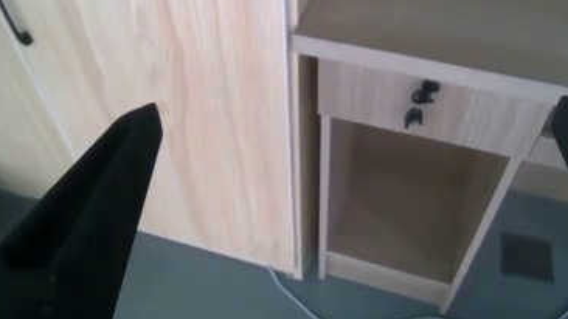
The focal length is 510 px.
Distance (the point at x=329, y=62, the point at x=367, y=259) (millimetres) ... 489
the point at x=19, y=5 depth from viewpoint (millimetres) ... 671
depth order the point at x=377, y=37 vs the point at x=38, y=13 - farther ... point at x=38, y=13
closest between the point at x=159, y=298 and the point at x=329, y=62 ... point at x=329, y=62
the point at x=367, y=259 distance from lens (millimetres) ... 968
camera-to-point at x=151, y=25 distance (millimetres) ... 625
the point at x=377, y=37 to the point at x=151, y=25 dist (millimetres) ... 276
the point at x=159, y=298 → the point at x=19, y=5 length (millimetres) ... 617
